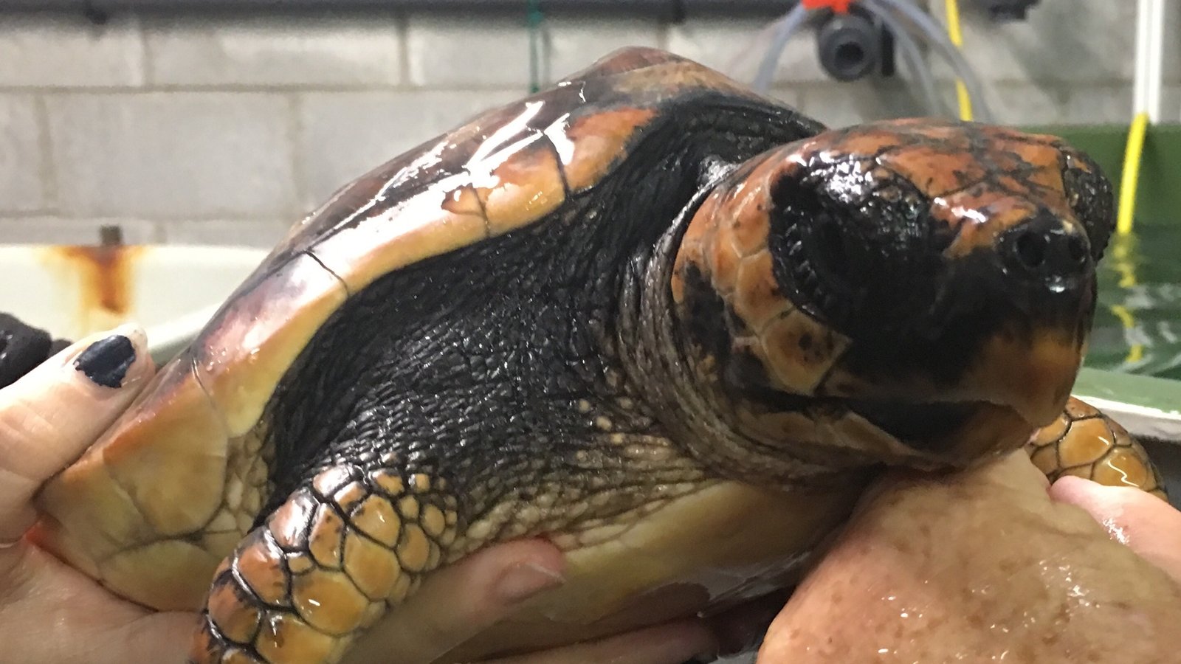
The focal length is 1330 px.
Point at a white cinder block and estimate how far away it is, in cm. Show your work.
Position in the image: (274, 50)
Opposite edges: (149, 50), (399, 50)
Apparent size = 399 − 149 = 250 px
Real size ≈ 39.0 cm
Distance = focal length × real size ÷ apparent size = 1330 × 39.0 ÷ 250 = 207.5 cm
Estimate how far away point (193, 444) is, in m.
0.94
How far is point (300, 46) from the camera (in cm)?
206.8
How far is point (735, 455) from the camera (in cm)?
90.8
